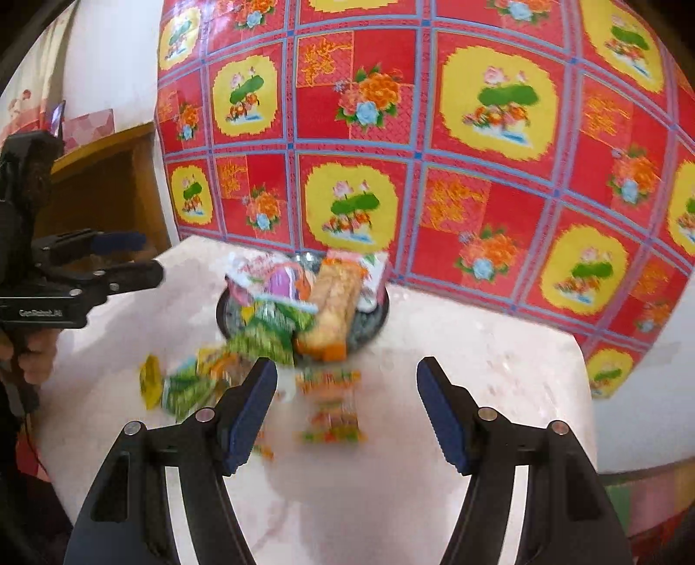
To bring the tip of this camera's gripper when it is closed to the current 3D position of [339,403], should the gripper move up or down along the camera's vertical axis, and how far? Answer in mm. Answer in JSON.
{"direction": "down", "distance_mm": 40}

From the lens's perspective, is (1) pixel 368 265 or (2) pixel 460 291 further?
(2) pixel 460 291

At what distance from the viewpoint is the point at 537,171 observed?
18.8 cm

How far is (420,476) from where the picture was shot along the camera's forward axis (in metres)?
0.143

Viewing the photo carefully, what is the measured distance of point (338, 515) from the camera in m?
0.122

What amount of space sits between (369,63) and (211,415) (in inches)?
11.61

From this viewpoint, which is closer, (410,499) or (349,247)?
(410,499)

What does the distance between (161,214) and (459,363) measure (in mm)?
579

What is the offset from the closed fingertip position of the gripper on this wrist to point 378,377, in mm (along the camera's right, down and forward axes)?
(24, 35, 84)

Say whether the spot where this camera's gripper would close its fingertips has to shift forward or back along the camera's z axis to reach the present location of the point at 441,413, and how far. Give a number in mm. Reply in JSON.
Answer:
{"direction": "back", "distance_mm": 47}

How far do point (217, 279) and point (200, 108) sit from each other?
0.258 metres

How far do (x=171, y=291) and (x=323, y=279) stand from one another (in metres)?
0.215

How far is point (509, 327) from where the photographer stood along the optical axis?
256 mm

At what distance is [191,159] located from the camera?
0.336m

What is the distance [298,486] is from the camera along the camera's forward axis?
13.7cm

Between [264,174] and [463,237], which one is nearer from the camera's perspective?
[463,237]

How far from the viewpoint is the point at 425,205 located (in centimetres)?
26.0

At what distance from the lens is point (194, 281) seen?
31.1cm

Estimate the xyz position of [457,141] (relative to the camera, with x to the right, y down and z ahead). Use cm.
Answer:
(10.3, -14.2, 20.8)

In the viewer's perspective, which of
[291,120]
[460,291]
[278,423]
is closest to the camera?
[278,423]

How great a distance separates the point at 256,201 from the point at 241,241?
0.083m

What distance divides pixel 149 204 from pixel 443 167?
524 millimetres

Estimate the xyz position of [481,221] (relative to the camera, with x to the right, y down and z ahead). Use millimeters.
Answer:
(137, -71, 244)

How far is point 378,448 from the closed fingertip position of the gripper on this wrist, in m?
0.082

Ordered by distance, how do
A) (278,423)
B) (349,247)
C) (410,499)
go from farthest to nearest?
1. (349,247)
2. (278,423)
3. (410,499)

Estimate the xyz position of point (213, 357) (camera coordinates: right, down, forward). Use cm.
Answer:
(-11.0, 5.4, 19.3)

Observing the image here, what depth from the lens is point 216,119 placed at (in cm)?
28.1
